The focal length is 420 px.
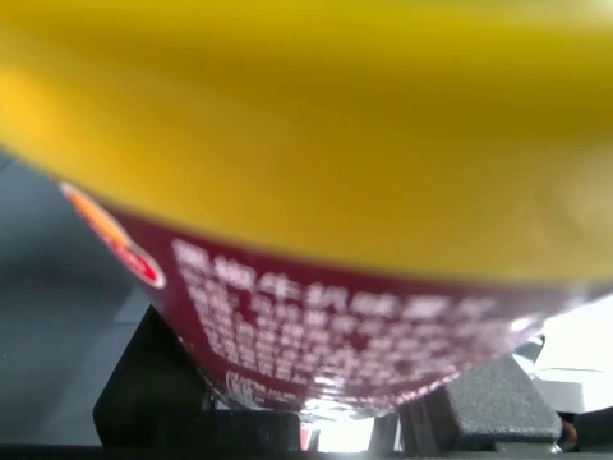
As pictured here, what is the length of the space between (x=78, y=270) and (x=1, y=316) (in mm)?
57

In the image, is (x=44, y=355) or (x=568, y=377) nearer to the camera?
(x=44, y=355)

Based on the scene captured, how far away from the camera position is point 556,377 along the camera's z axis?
0.464 metres

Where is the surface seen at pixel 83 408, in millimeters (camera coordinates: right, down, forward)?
(-136, 109, 245)

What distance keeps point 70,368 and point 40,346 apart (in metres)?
0.027

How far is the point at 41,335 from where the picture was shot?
0.265m

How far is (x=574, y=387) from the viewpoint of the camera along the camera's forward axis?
1.505 feet

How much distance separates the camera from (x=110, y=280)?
0.303 metres

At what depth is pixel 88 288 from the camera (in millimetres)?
294

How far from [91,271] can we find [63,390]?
3.51 inches

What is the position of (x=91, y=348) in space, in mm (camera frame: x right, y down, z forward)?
(-143, 79, 268)

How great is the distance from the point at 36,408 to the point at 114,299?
8.3 centimetres

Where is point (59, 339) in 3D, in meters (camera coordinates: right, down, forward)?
(-0.165, 0.073, 0.267)

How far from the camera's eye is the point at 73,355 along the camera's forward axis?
0.263m

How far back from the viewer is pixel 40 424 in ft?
0.767

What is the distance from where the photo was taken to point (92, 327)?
10.91 inches

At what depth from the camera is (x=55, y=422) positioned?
23.7 cm

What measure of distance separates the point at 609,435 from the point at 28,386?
42.9 cm

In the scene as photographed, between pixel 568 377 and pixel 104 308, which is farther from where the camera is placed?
pixel 568 377
